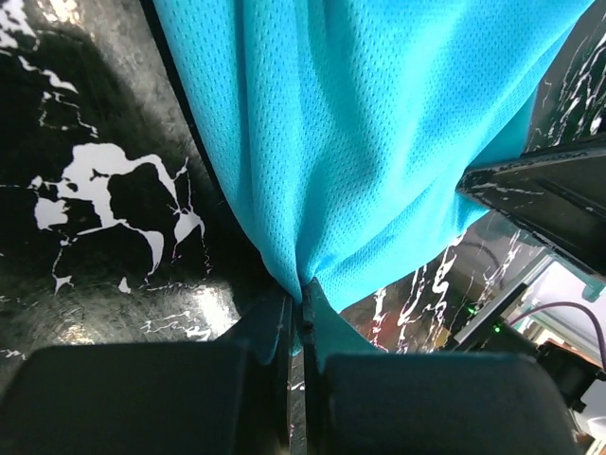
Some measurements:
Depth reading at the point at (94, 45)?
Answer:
Roughly 7.1 cm
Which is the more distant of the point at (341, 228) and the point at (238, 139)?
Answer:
The point at (341, 228)
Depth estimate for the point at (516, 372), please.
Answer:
Roughly 3.2 cm
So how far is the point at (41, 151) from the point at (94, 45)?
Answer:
Roughly 2.4 cm
